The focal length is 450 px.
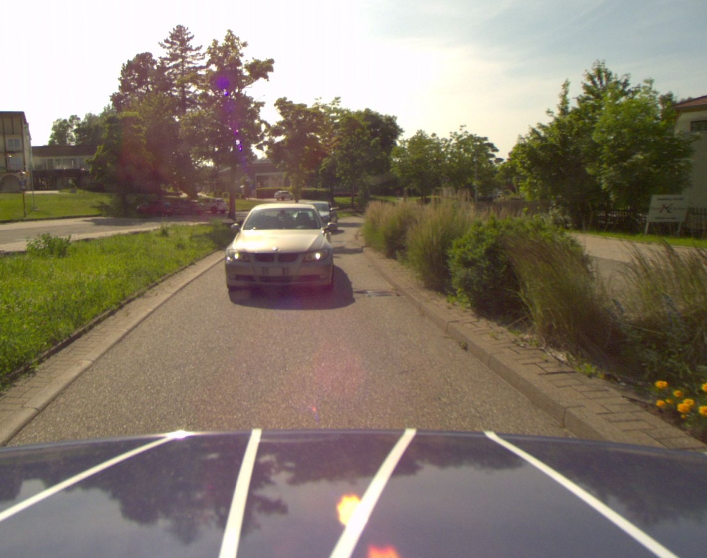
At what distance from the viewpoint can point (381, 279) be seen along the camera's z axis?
29.8 ft

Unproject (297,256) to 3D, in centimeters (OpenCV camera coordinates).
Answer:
(-99, -37, 759)

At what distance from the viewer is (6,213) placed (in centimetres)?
2944

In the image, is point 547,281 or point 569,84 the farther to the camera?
point 569,84

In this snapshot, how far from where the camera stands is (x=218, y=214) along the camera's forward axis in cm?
4270

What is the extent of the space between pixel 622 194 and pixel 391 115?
223ft

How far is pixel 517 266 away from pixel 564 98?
55.7 feet

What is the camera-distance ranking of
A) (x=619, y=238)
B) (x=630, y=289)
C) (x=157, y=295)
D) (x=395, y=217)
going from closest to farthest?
(x=630, y=289) → (x=157, y=295) → (x=395, y=217) → (x=619, y=238)

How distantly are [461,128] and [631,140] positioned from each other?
227 feet

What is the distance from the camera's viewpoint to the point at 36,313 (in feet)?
17.1

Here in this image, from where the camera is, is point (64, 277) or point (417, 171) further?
point (417, 171)

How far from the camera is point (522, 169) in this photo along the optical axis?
2046cm

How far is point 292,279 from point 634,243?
12.0 m

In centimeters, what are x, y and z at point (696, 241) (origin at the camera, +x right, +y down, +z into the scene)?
(1021, -136, 1661)

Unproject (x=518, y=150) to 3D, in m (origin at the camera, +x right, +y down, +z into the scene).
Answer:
(6.48, -5.36, 19.83)

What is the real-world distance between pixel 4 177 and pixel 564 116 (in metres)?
73.0

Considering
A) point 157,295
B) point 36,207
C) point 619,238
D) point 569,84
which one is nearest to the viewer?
point 157,295

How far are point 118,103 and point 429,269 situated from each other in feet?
219

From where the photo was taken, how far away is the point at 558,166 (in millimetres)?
18476

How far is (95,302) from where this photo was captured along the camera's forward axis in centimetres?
579

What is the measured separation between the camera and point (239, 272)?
6.87 meters

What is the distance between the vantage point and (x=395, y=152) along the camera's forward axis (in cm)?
6645

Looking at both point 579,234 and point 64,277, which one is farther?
point 579,234
